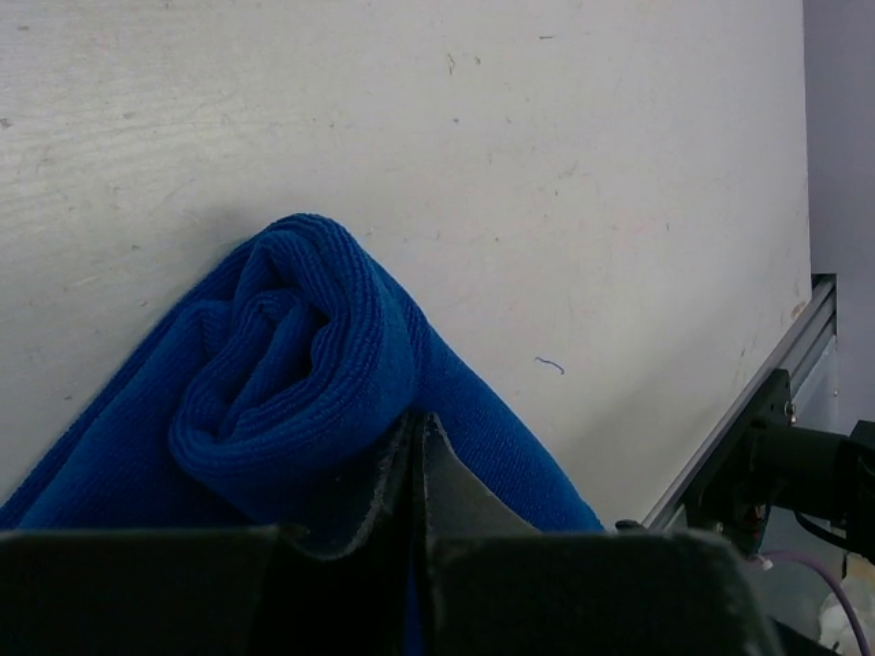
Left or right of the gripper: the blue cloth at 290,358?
Left
